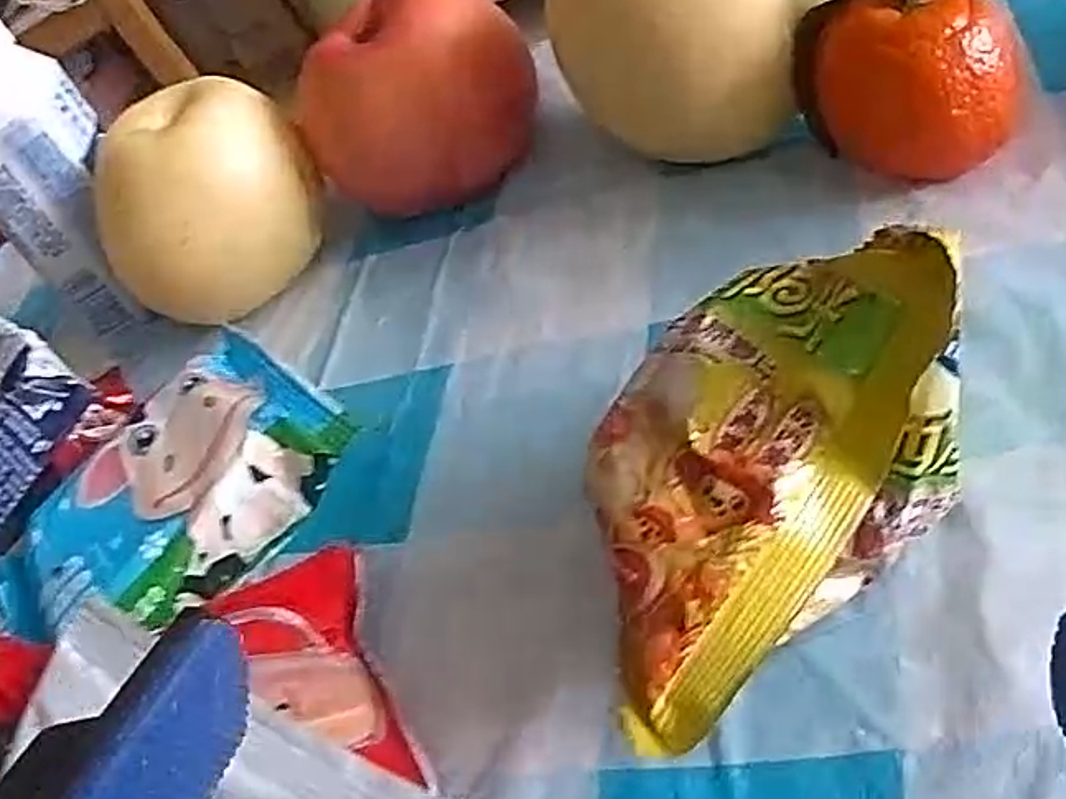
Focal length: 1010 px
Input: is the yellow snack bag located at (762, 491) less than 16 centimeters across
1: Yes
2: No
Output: 1
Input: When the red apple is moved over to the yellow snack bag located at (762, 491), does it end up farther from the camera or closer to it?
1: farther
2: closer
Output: 2
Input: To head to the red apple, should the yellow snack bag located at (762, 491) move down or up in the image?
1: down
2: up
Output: 2
